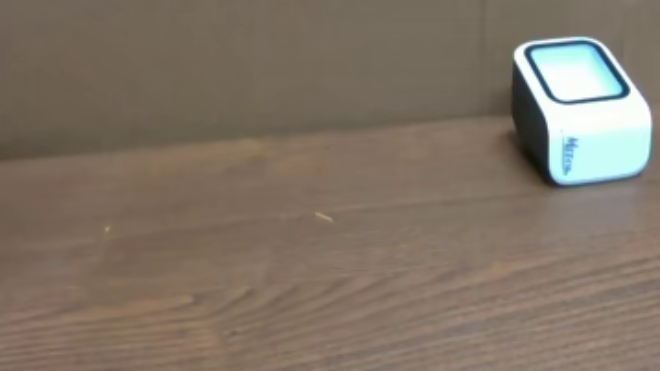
Query: Give me the direct distance from the point at x=41, y=48 to the point at x=640, y=209. Measure in inches. No need to be exact. Number only.
Result: 22
Query: Which is nearer in depth, the point at x=13, y=113 or the point at x=642, y=211?
Result: point at x=642, y=211
Query: Compare the depth of the point at x=41, y=48 and the point at x=181, y=366; which is closer to the camera?
Result: point at x=181, y=366
